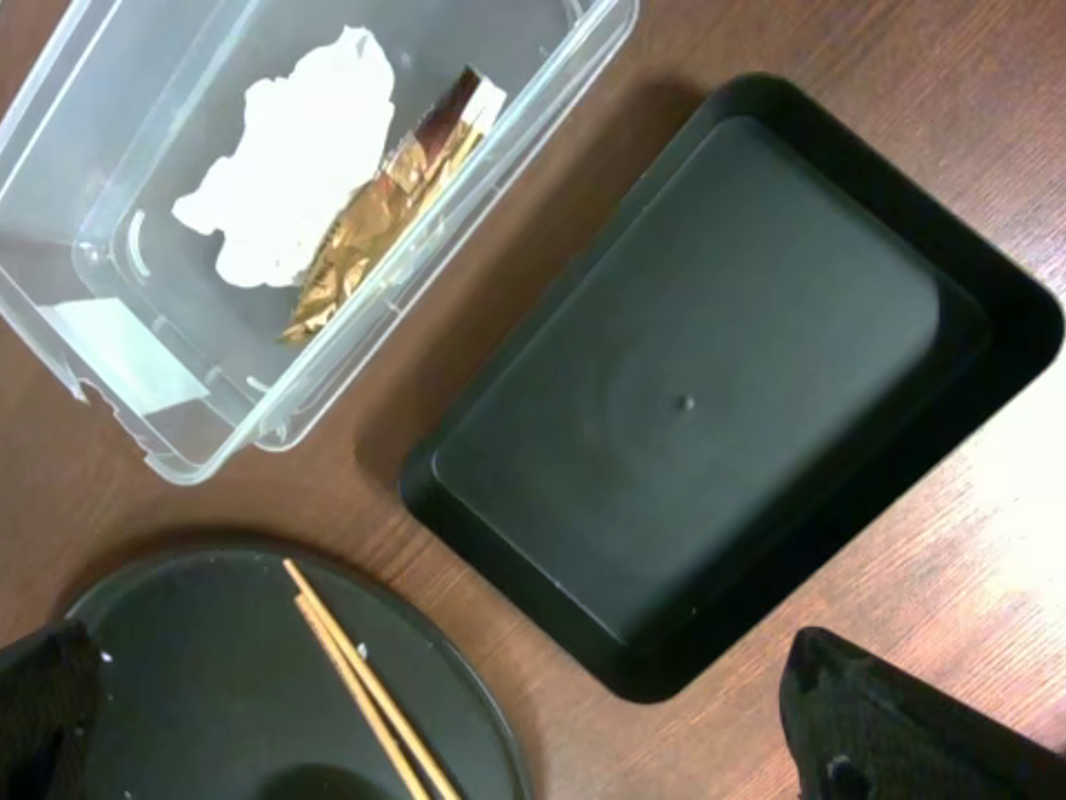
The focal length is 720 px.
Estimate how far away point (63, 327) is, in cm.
36.8
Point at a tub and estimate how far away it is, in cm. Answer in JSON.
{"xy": [87, 245], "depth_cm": 43.7}
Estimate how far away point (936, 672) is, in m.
0.38
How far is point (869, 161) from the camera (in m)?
0.33
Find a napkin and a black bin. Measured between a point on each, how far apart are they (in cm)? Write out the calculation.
Napkin: pixel (287, 145), depth: about 35.9 cm
Black bin: pixel (733, 423), depth: about 38.0 cm
Difference in the image plane: about 27.0 cm
Depth difference = 38.0 - 35.9 = 2.1 cm
Distance = sqrt(difference in the image plane^2 + depth difference^2) = sqrt(27.0^2 + 2.1^2) = 27.1 cm
